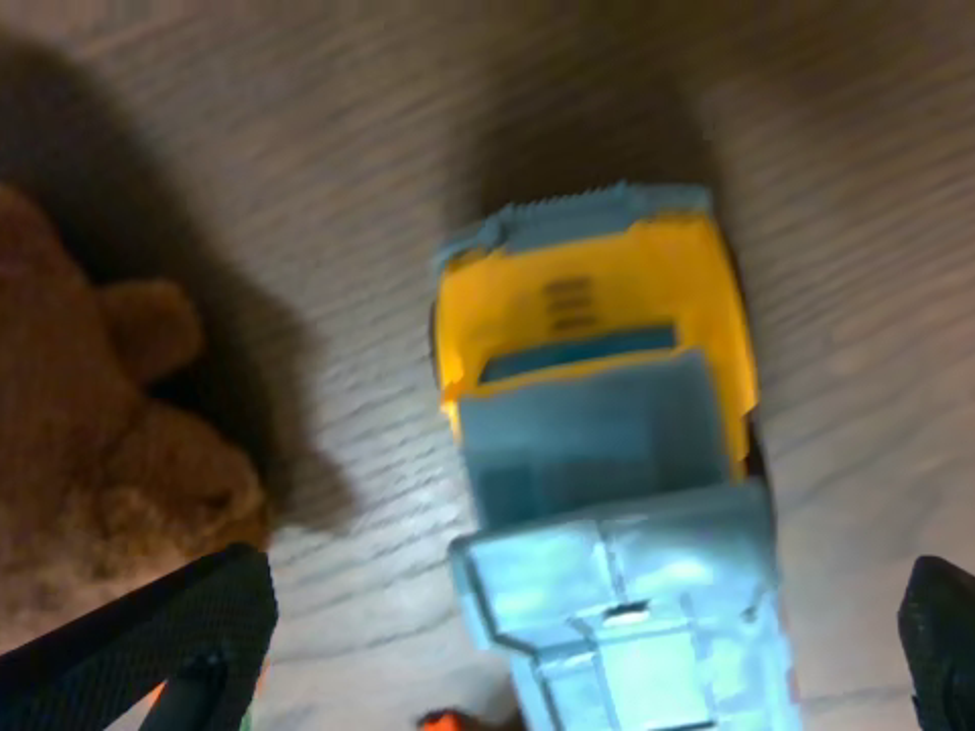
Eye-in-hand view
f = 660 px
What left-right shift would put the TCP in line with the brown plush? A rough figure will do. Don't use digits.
Left nine centimetres
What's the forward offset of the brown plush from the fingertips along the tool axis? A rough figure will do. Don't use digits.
Three centimetres
